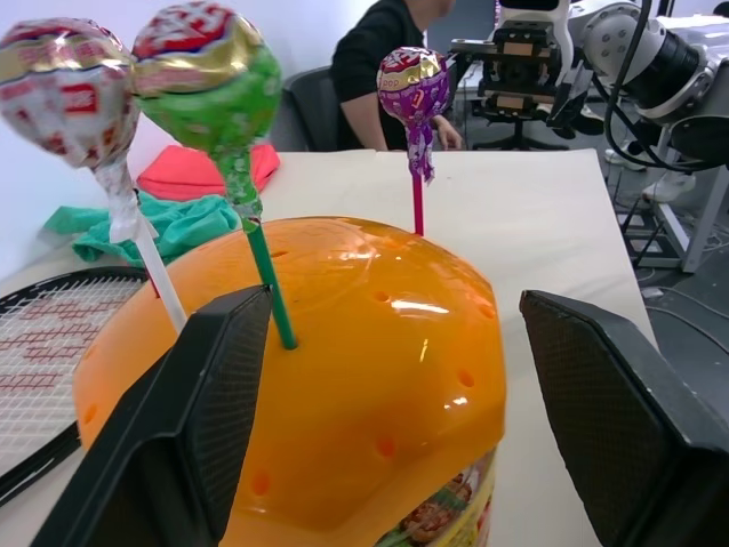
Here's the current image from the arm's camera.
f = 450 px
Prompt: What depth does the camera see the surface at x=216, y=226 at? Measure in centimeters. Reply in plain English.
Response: It's 56 cm away.

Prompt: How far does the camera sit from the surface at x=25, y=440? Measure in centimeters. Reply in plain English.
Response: Approximately 36 cm.

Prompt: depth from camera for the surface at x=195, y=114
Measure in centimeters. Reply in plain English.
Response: 10 cm or so.

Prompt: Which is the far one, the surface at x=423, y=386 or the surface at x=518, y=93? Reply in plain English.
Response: I'd go with the surface at x=518, y=93.

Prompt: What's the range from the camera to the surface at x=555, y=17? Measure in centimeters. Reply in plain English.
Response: Roughly 31 cm from the viewpoint.

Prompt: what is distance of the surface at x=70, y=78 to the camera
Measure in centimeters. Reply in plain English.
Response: 10 cm from the camera.

